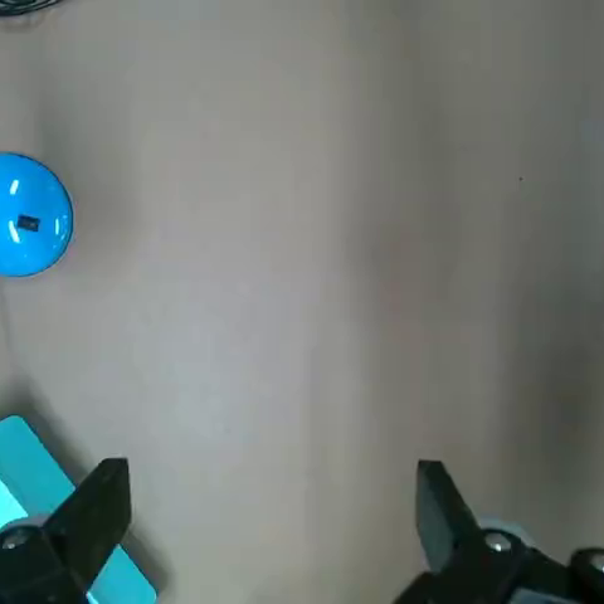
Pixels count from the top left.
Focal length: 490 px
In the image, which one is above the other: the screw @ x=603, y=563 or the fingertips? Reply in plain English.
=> The fingertips appear above the screw @ x=603, y=563 in the image.
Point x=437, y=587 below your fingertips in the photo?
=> Yes.
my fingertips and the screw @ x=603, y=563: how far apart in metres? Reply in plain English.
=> Right now, the screw @ x=603, y=563 is 0.093 metres from the gripper tips.
